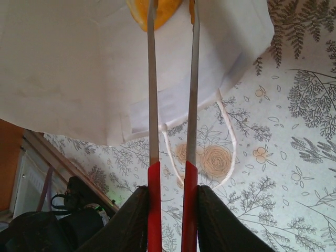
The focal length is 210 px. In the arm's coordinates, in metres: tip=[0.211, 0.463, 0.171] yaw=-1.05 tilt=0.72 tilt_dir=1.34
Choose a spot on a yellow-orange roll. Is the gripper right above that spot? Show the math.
Yellow-orange roll: at (162, 10)
Going straight down, the gripper lands at: (173, 196)
Offset right in the image ≈ -0.080 m
Offset up in the image ≈ 0.167 m
Image right, in the arm's axes = (cos(yaw), sin(yaw)) = (cos(-1.05), sin(-1.05)) = (0.498, -0.867)
Image up, in the arm's axes = (-sin(yaw), cos(yaw)) = (0.867, 0.498)
Move = offset right × image right + offset up × image up = -0.080 × (0.498, -0.867) + 0.167 × (0.867, 0.498) = (0.105, 0.153) m
Goal = tip + move = (0.211, 0.463) + (0.105, 0.153) = (0.316, 0.616) m
Length of the move = √(0.105² + 0.153²) = 0.186 m
Lined up (within 0.02 m)? 0.186 ≥ 0.02, so no
